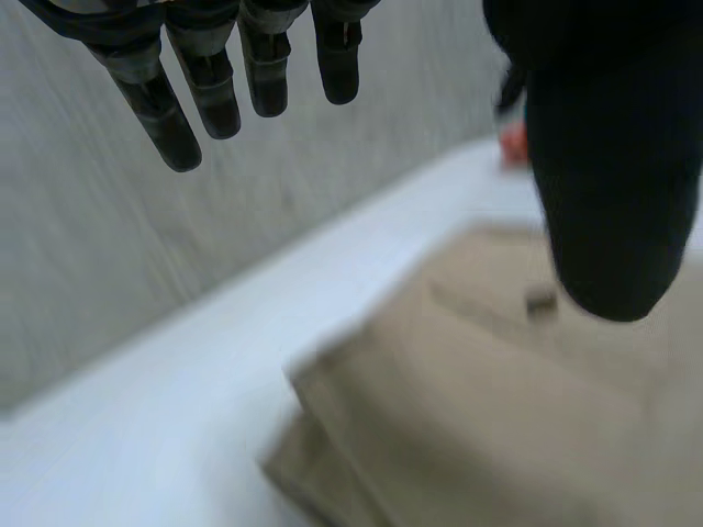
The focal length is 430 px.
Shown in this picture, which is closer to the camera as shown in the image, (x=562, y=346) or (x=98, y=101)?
(x=562, y=346)

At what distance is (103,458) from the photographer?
0.356m

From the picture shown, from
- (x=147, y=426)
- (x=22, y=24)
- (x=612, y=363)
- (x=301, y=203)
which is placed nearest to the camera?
(x=612, y=363)

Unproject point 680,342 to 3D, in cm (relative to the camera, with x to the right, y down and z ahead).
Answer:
(19.1, 4.4, 24.9)

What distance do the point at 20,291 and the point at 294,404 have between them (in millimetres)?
410

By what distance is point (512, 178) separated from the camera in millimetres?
600

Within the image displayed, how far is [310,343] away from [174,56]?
449 millimetres

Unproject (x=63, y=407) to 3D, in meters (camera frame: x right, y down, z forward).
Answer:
(-0.326, 0.159, 0.481)

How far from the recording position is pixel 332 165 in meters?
0.743

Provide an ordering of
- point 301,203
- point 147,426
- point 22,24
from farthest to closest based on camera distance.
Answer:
point 301,203, point 22,24, point 147,426

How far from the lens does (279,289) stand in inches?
21.90

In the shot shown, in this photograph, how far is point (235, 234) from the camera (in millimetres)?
659

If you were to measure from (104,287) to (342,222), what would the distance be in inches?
14.50

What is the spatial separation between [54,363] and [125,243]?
0.175 meters

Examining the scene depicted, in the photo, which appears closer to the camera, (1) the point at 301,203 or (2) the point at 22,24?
(2) the point at 22,24

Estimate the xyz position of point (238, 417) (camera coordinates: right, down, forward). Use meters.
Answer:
(-0.089, 0.118, 0.336)

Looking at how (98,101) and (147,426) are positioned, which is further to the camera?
(98,101)

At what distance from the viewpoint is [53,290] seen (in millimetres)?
533

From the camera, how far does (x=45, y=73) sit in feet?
1.652

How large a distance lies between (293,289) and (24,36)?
1.383 feet

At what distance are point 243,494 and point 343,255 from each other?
14.08 inches

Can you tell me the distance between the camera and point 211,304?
1.995ft

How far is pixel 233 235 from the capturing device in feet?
2.158
